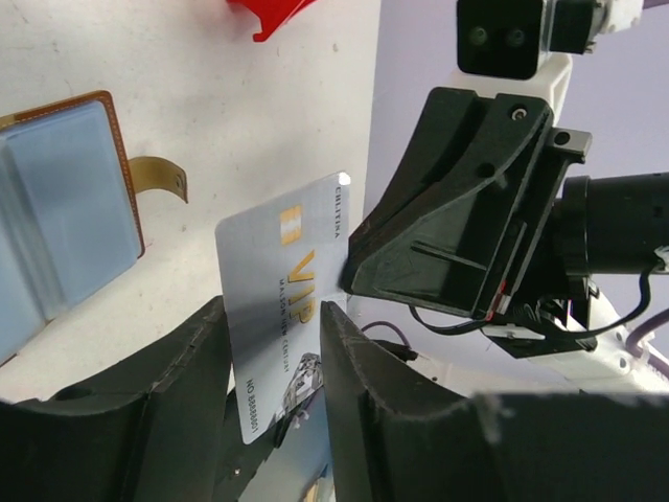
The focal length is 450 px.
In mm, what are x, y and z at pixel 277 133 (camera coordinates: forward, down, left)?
(440, -115, 56)

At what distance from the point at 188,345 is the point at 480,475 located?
0.248 ft

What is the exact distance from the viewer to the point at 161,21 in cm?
26.5

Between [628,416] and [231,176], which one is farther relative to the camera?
[231,176]

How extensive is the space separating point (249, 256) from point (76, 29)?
0.174 m

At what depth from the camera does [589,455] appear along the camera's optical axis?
0.031 meters

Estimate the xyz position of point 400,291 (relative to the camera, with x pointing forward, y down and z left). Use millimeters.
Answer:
(188, 16, -27)

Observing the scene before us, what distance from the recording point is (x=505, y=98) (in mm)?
208

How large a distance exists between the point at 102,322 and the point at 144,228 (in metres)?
0.065

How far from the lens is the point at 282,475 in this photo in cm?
61.0

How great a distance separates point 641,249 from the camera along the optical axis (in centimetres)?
25.2

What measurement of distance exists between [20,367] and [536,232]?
0.866 ft

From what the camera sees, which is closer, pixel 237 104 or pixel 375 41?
pixel 237 104

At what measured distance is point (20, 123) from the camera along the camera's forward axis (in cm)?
18.9

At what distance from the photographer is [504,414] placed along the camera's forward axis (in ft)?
0.107

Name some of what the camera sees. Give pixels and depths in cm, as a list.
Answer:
- credit card [283, 277]: 14.1 cm
- table [59, 52]: 20.5 cm
- card holder [48, 199]: 20.1 cm

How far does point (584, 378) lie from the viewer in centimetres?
36.8

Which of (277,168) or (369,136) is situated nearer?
(277,168)
